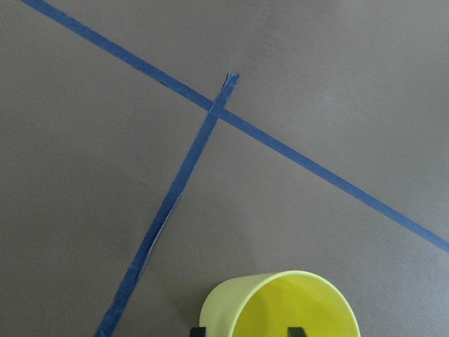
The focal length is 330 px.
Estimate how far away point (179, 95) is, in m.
0.26
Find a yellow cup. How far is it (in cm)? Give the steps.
Pixel: (273, 309)
Edge pixels: (203, 304), (347, 304)
Size in the image = 347 - 203 = 144 px
Actual size ~ 9.1 cm
Distance from the camera = focal length * actual size / size in the image = 330 * 9.1 / 144 = 20.9 cm
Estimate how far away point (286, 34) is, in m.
0.31
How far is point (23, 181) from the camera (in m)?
0.21
